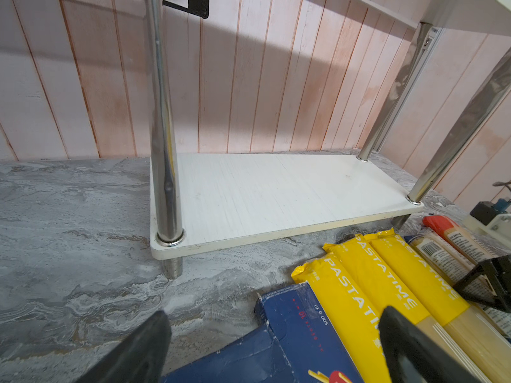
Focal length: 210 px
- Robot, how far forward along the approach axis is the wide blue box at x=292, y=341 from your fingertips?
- 6.6 centimetres
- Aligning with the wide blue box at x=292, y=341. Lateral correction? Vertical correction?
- 1.7 centimetres to the right, 12.7 centimetres down
